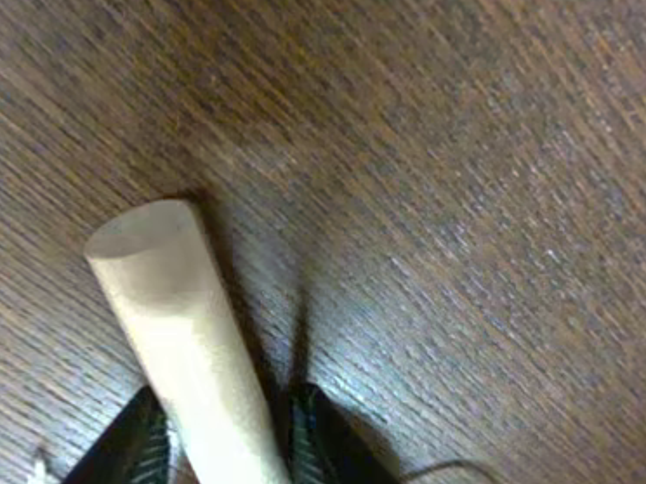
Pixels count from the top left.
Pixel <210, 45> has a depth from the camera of 0.077 m.
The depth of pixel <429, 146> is 0.089 m.
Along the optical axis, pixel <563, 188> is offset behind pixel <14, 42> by 0.026 m.
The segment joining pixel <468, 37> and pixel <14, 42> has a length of 0.064 m.
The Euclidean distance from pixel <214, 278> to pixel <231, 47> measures 0.035 m.
